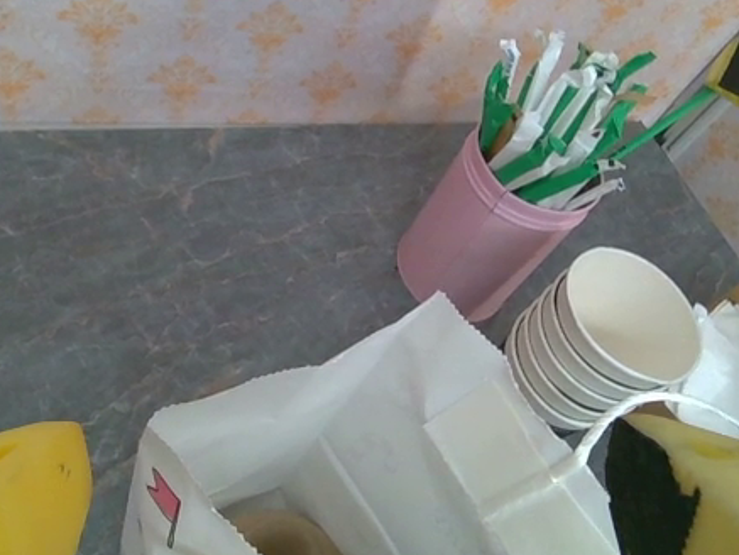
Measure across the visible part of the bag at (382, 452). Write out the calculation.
Physical span: about 13.6 cm
Opposite edges: (139, 452), (569, 452)
Span in pixels = 569 - 139 = 430 px
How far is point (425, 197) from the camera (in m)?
0.648
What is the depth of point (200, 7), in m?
0.541
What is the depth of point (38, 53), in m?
0.533
